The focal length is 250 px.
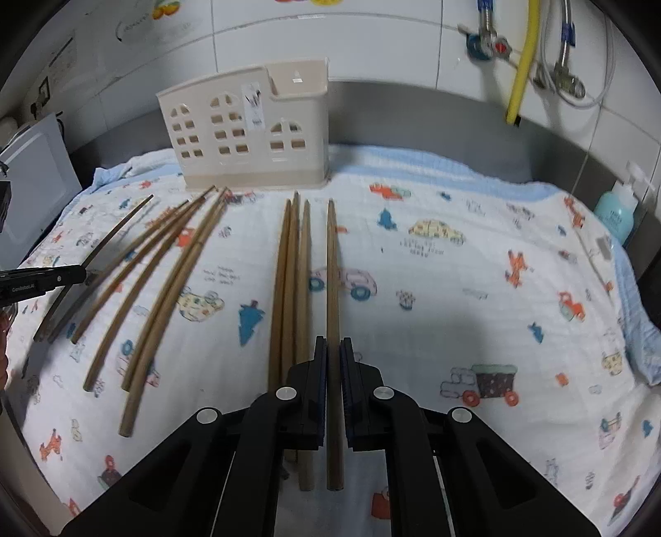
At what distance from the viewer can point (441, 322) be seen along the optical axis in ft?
0.520

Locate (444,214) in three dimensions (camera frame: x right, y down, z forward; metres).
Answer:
(0.117, -0.068, 0.237)

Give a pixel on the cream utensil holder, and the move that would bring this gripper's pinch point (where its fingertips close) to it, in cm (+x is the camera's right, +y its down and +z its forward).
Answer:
[252, 136], offset (-8.1, -18.5, 9.4)

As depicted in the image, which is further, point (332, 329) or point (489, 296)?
point (489, 296)

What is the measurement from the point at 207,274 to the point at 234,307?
0.150ft

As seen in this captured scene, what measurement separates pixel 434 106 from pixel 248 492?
1.307 ft

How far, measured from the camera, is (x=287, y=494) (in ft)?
0.308

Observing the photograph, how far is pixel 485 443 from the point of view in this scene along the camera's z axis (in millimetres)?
47

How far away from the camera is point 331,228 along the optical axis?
0.217m

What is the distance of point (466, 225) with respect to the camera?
22.6 centimetres

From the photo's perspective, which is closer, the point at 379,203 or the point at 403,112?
the point at 379,203

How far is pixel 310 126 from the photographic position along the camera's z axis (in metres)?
0.216

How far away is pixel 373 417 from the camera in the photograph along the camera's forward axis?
0.066 m

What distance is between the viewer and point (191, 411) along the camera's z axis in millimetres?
120

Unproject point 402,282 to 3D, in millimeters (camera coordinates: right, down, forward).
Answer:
(53, 1, 181)

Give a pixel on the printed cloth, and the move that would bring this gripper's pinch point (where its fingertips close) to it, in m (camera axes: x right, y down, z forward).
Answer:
(475,298), offset (0.109, -0.024, 0.041)

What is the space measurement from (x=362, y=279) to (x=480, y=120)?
30.9 cm

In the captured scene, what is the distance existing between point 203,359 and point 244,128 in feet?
0.716
